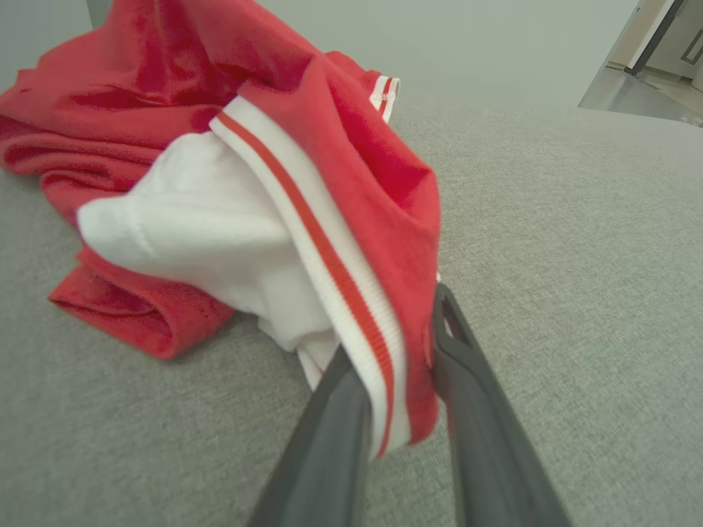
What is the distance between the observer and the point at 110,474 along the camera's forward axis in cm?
10.9

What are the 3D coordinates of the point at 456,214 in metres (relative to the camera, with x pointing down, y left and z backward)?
(-0.028, -0.061, -0.203)

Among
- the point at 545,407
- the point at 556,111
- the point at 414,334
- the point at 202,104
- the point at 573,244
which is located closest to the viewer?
the point at 414,334

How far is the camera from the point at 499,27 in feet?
2.09

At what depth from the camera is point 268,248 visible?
102 millimetres

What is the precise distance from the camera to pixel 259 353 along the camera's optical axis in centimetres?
13.4

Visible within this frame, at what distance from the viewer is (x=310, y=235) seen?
91mm

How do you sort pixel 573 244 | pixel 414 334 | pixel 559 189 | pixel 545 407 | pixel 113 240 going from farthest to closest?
1. pixel 559 189
2. pixel 573 244
3. pixel 545 407
4. pixel 113 240
5. pixel 414 334

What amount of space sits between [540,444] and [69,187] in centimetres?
22.6

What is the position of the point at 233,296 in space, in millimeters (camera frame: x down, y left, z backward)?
(11, 38, -121)

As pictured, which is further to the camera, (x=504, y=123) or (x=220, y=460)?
(x=504, y=123)

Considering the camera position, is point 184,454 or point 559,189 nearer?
point 184,454

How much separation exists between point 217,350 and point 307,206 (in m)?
0.07

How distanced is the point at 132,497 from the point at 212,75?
0.16m

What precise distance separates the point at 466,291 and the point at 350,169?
97 millimetres

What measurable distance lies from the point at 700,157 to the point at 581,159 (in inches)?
10.21

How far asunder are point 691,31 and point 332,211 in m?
4.70

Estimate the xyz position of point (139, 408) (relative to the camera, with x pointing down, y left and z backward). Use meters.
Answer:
(0.046, 0.067, -0.120)

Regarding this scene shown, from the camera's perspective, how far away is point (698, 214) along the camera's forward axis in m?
0.27

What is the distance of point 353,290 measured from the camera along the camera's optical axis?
0.08m

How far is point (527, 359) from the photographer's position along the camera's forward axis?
0.468 feet

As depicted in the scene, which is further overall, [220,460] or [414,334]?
[220,460]

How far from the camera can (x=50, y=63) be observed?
19.4 centimetres
